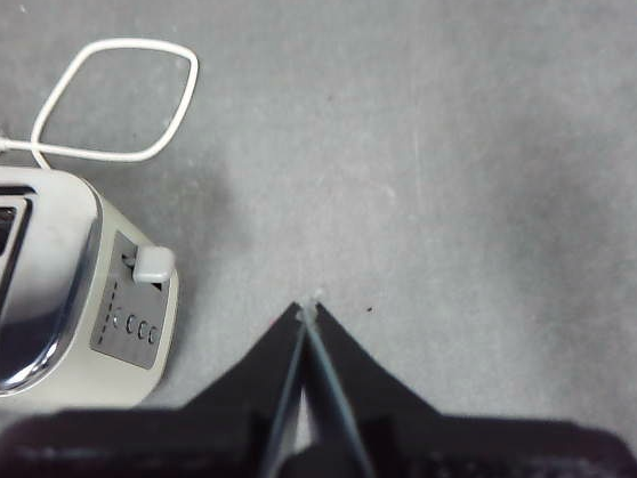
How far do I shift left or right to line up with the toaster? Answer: 15.4 centimeters left
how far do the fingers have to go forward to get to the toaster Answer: 15.9 centimeters
